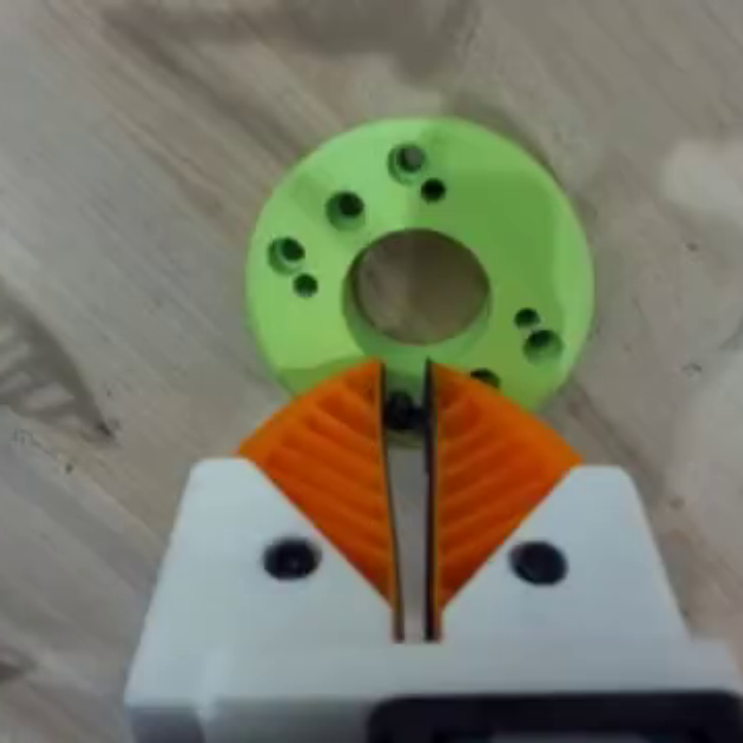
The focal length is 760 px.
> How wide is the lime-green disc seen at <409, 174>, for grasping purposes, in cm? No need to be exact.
Roughly 9 centimetres
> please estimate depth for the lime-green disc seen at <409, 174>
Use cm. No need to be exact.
Roughly 19 centimetres
